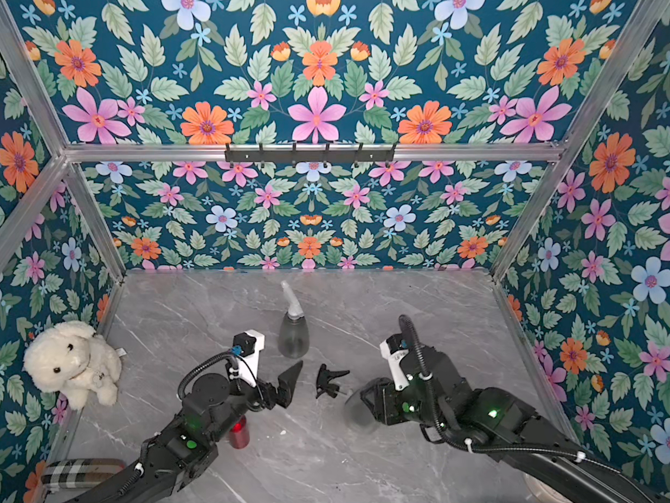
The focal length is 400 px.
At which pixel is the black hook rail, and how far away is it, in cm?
(294, 156), 94.3 cm
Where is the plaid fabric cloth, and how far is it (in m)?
(58, 477), 0.811 m
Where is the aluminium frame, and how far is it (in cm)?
(68, 159), 94.9 cm
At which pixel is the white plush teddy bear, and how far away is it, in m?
(70, 359), 0.835 m
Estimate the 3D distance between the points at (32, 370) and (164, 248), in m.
0.512
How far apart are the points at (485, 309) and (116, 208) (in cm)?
107.9
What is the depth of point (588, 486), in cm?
44.4
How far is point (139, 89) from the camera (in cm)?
85.1
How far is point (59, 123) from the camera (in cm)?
90.6
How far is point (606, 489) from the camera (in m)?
0.438
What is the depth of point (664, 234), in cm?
72.8
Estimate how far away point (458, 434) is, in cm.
52.5
